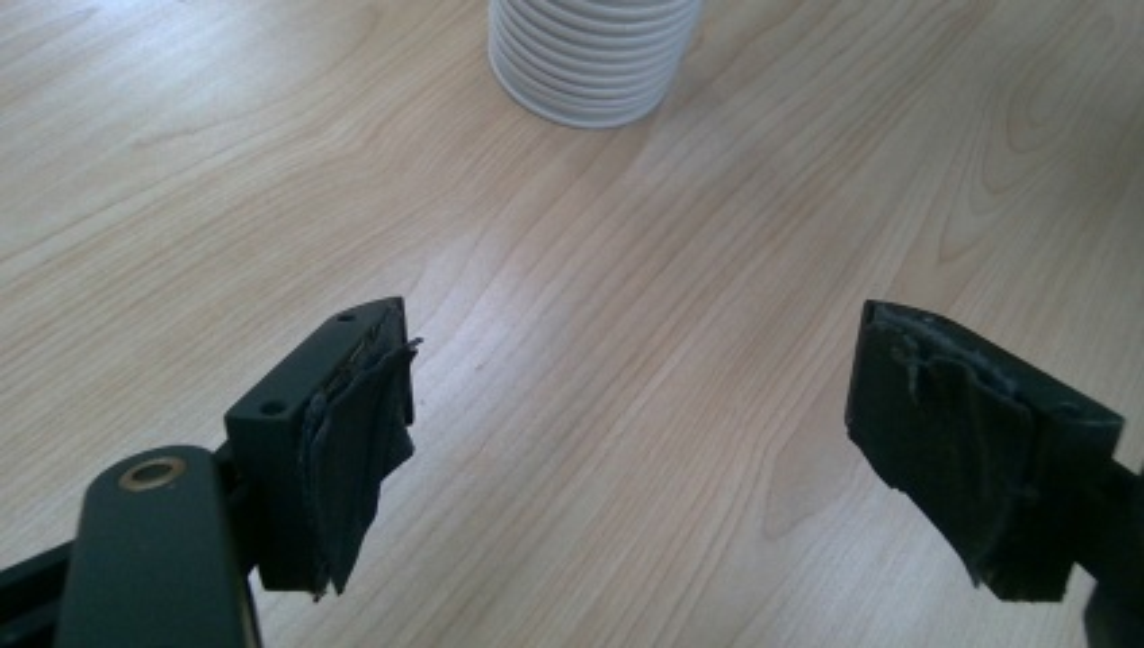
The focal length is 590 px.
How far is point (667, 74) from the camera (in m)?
0.207
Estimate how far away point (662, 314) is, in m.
0.190
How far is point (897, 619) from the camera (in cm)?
16.4
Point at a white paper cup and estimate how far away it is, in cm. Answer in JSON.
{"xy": [586, 55], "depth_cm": 18.5}
